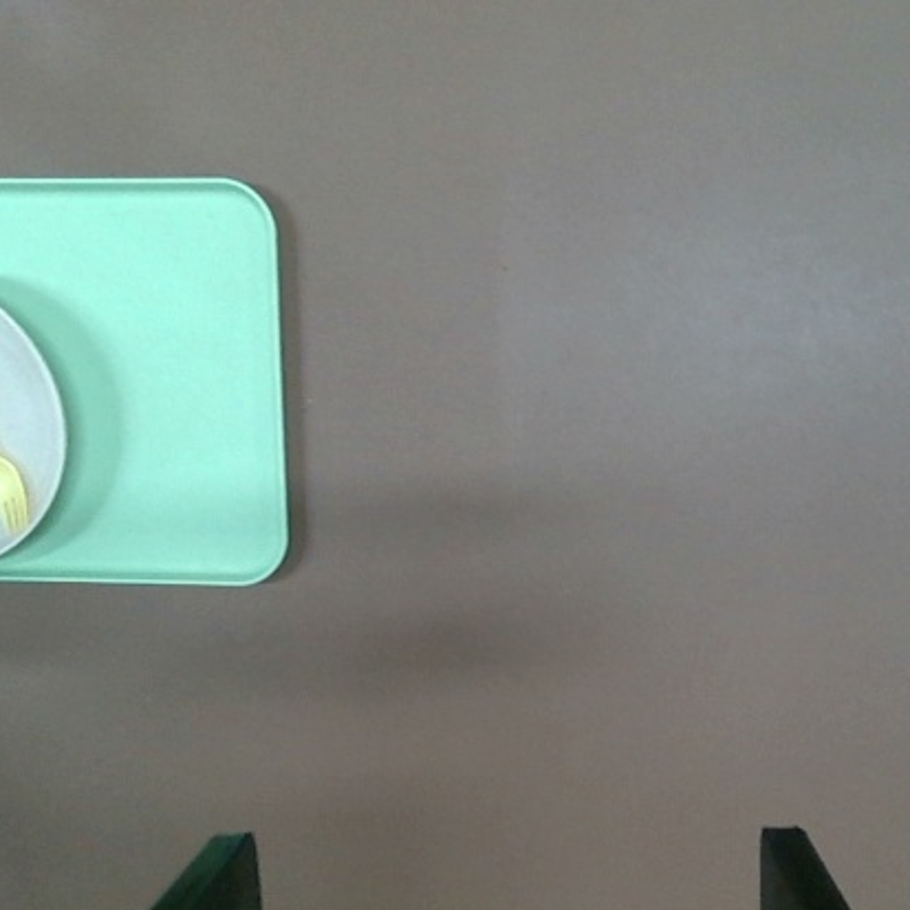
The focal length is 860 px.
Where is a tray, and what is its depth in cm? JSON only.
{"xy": [137, 280], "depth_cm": 55.9}
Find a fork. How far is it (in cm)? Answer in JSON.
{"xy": [1, 474], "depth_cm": 57.8}
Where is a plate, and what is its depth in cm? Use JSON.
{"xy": [1, 369], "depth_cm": 57.0}
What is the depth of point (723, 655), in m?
0.579
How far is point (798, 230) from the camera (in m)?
0.531
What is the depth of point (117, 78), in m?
0.539
